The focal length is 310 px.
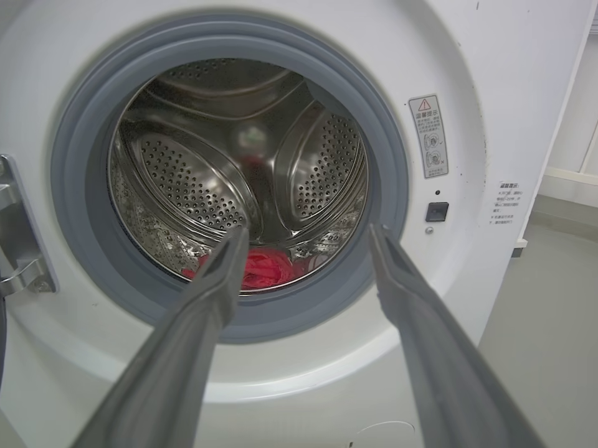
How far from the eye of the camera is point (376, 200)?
328mm

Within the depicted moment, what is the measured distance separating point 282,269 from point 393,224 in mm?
222

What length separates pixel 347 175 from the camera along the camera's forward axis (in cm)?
76.3

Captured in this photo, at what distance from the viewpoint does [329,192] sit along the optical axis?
2.517 ft

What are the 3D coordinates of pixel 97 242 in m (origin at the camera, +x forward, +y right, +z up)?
(0.310, -0.199, -0.018)

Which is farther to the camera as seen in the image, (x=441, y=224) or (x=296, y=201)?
(x=296, y=201)

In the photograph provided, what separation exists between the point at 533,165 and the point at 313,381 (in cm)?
36.3

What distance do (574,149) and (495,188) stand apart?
1.608 meters

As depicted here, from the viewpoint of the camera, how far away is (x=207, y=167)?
2.378 ft

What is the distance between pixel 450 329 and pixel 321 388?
397mm

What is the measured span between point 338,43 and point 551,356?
2.887ft

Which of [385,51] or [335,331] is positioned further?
[335,331]

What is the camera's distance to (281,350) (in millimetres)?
398

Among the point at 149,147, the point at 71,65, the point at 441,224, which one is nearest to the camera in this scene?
the point at 71,65

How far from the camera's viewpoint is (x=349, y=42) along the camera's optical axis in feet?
0.808

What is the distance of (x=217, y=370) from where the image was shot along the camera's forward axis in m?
0.402

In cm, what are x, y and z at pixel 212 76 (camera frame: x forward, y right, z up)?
(62.0, -17.5, 30.0)

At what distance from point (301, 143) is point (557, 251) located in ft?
3.761

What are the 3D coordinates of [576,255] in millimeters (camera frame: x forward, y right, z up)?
(1120, 1086, -125)

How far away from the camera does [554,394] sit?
62.8cm

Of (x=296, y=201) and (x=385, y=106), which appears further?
(x=296, y=201)

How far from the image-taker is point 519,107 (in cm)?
26.2

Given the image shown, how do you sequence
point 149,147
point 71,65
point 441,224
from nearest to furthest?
1. point 71,65
2. point 441,224
3. point 149,147
